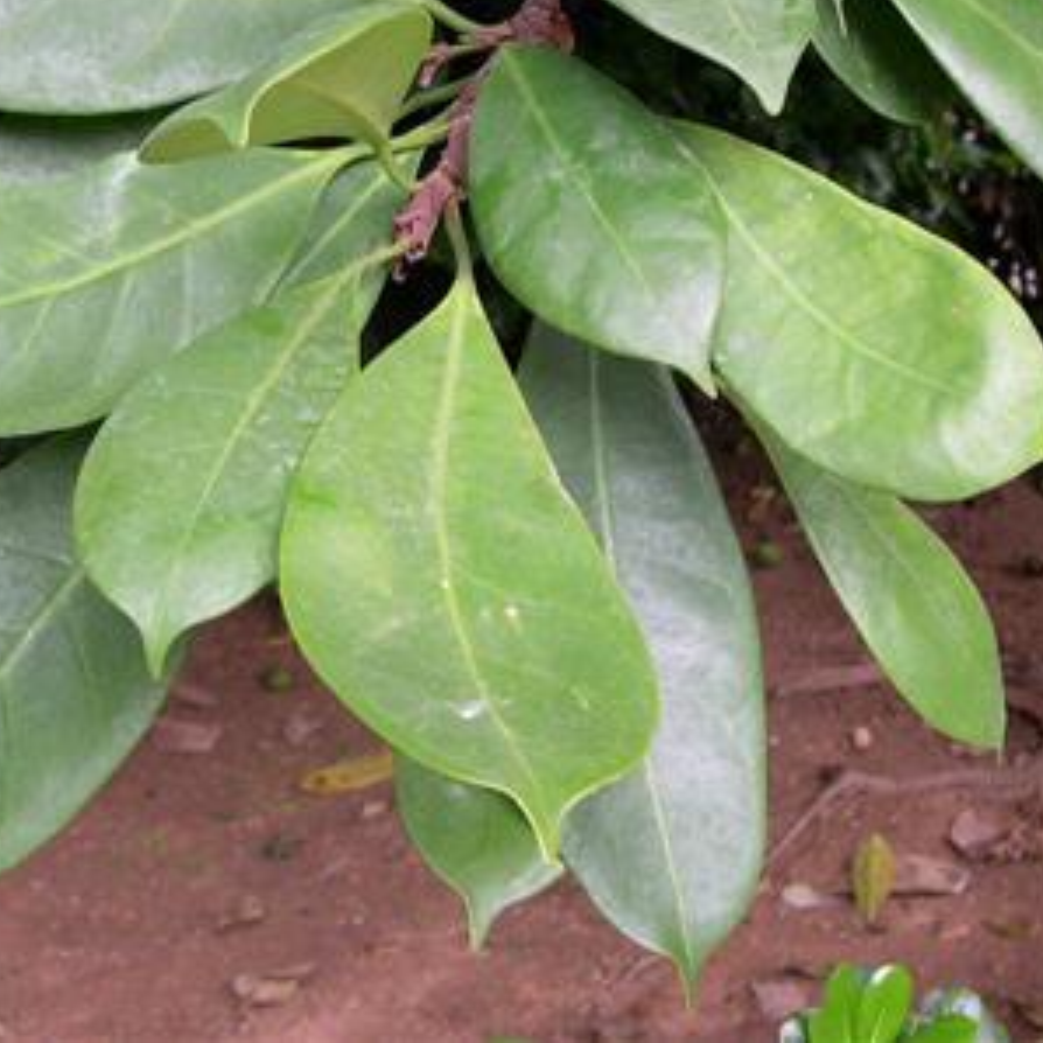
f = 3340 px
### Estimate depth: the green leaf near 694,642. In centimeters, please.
75

